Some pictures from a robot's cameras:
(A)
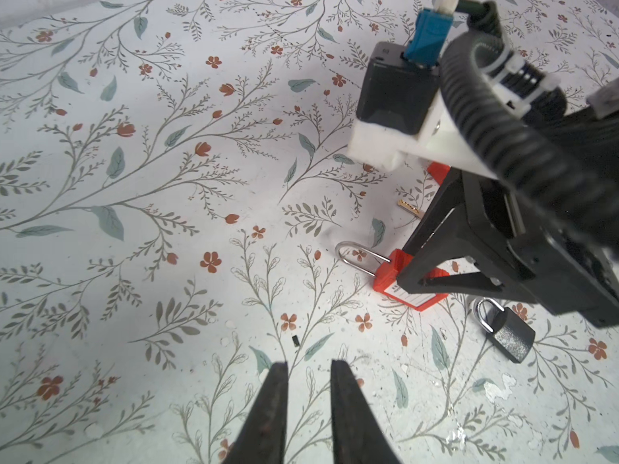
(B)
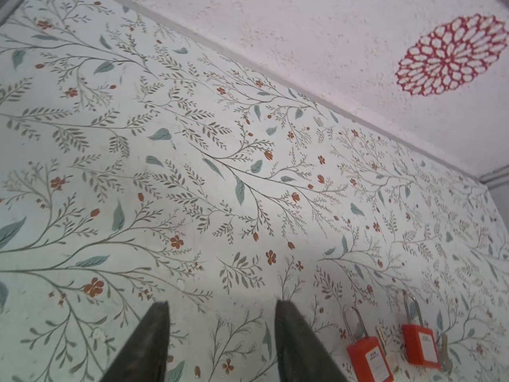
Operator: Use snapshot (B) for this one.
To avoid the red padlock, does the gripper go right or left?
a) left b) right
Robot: a
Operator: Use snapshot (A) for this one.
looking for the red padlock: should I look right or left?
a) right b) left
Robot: a
